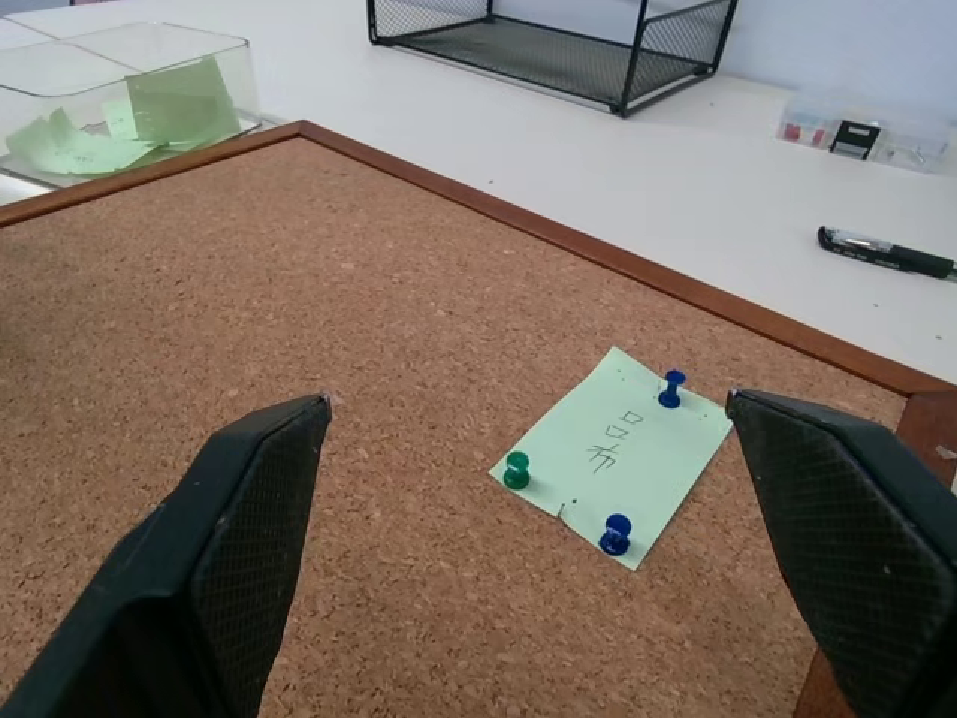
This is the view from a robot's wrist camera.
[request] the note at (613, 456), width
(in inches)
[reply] I'd estimate 2.0in.
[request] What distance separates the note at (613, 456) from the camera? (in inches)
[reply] I'd say 7.3in.
